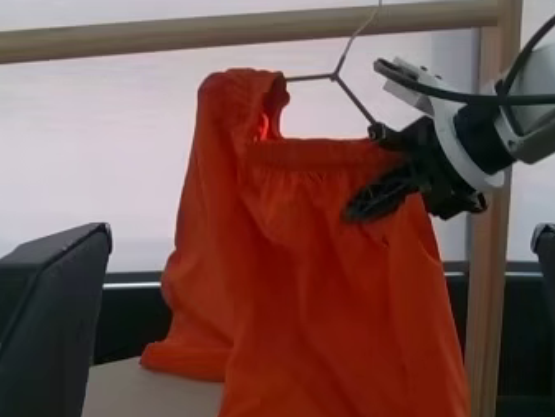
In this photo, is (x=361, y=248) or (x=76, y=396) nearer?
(x=76, y=396)

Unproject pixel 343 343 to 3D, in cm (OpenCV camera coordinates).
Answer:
(5.2, 10.9, 52.9)

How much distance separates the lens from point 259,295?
1.891 ft

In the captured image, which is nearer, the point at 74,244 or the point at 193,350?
the point at 74,244

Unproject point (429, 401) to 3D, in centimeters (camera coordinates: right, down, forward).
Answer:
(10.8, 13.9, 47.1)

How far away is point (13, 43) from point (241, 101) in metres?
0.207

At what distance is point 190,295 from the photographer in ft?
2.186

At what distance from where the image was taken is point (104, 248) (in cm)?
10.6

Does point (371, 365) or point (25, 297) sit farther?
point (371, 365)

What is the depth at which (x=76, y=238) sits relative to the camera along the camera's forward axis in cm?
9.5

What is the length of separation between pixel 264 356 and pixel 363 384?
92 millimetres

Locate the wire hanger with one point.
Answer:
[335,74]

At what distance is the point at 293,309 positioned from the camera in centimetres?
56.2

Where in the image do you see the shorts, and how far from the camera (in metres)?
(318, 309), 0.541 metres

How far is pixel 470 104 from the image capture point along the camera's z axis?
43.4 centimetres

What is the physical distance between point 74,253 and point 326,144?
44.2 cm

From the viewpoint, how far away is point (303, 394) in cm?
53.5

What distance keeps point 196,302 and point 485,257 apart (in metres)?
0.291

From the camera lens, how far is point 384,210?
1.604 feet
